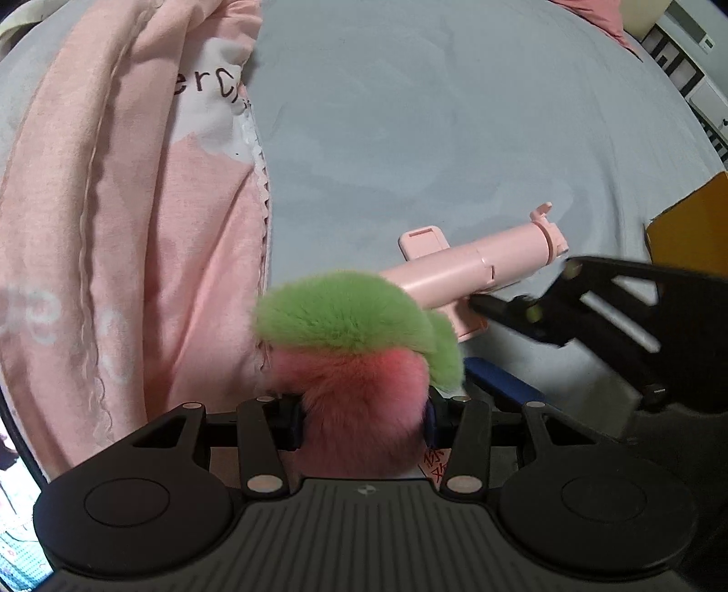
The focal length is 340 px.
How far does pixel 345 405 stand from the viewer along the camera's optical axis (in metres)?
0.10

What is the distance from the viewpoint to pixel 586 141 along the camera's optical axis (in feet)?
0.86

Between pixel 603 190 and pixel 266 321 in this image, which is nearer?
pixel 266 321

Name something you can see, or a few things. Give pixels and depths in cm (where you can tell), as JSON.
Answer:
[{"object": "pink selfie stick", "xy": [473, 268], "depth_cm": 17.6}, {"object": "plush peach", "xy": [350, 364], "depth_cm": 10.7}, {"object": "yellow box", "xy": [695, 224]}]

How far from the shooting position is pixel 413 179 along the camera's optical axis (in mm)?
207

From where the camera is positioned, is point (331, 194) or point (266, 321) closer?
point (266, 321)

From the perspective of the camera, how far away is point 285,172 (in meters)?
0.20

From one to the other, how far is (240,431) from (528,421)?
0.249ft

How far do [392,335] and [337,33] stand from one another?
314mm

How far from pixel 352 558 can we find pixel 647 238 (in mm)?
352

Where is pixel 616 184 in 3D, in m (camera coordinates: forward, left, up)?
(0.250, -0.255, 0.118)

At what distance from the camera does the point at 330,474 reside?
0.338ft

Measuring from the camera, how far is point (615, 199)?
24.2 centimetres

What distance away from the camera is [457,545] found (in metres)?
0.04

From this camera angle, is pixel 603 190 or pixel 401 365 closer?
pixel 401 365

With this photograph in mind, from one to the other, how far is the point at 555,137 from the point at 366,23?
0.23 meters

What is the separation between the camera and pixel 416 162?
0.21 meters

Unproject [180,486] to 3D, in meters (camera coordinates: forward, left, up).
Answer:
(0.054, 0.037, -0.038)
